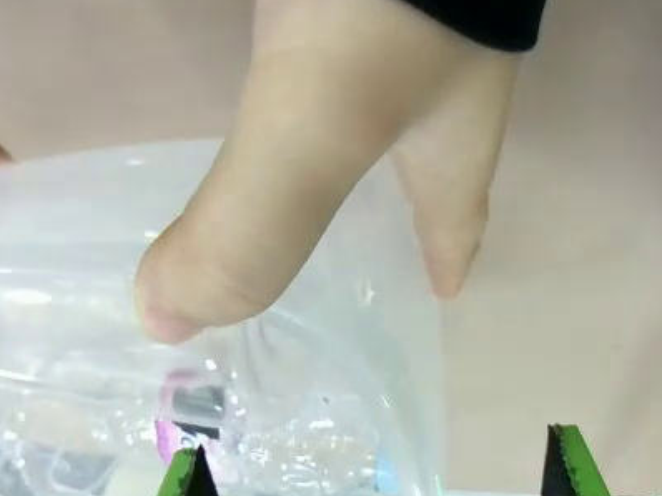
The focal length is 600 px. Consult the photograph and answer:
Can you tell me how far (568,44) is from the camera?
0.997 feet

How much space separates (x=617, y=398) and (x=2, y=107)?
0.552 metres

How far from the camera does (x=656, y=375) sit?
1.370 ft

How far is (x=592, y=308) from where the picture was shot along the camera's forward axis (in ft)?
1.315

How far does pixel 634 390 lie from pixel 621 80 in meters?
0.256

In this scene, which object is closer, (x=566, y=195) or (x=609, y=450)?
(x=566, y=195)

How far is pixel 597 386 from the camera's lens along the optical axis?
441mm

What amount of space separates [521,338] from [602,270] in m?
0.087

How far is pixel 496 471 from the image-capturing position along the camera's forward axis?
537mm

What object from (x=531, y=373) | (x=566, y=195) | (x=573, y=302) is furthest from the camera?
(x=531, y=373)

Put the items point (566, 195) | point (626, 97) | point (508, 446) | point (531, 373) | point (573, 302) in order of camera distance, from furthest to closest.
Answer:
point (508, 446) → point (531, 373) → point (573, 302) → point (566, 195) → point (626, 97)

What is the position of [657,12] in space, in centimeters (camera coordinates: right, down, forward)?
(17.2, -13.1, 27.6)

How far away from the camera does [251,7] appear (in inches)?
13.43

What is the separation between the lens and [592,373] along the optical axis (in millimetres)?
434

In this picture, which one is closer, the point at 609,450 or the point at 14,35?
the point at 14,35

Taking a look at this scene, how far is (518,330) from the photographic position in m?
0.430

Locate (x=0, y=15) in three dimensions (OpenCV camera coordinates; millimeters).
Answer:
(-245, -178, 383)

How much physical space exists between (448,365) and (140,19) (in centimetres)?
34.3

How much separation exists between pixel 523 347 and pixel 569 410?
0.083 meters

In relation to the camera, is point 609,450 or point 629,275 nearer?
point 629,275

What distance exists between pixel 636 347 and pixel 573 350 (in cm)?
4.9

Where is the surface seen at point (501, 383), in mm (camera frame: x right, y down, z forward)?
(137, 108, 466)

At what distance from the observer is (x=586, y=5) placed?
288mm
